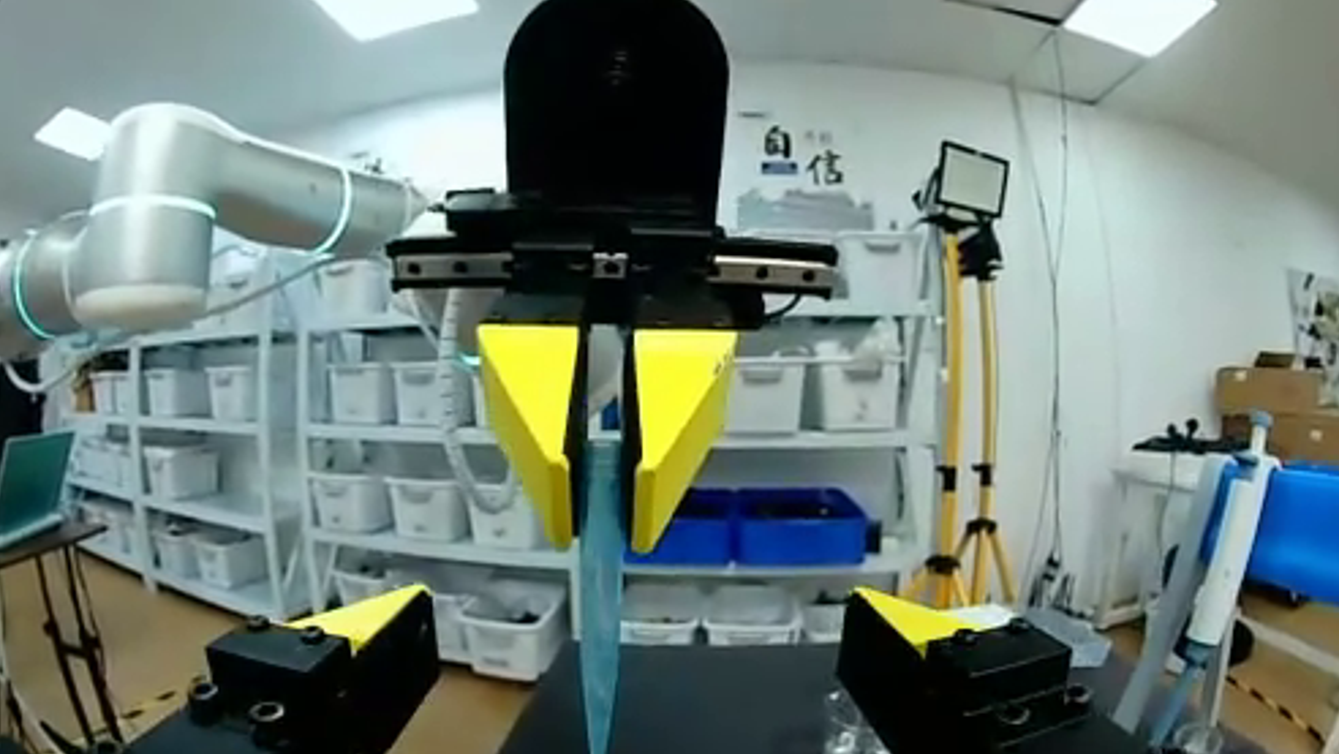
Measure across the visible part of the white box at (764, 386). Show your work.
Physical size ≈ 23.2 cm
Edge pixels: (764, 357), (764, 434)
Size in pixels = 434 - 357 = 77 px
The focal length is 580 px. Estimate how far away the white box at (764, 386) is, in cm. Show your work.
Distance = focal length * physical size / size in pixels = 580 * 23.2 / 77 = 174.8 cm
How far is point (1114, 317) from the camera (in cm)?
209.5
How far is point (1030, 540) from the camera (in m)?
2.107
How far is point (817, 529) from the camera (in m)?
1.675
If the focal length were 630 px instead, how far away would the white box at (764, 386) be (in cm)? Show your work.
Distance = focal length * physical size / size in pixels = 630 * 23.2 / 77 = 189.8 cm
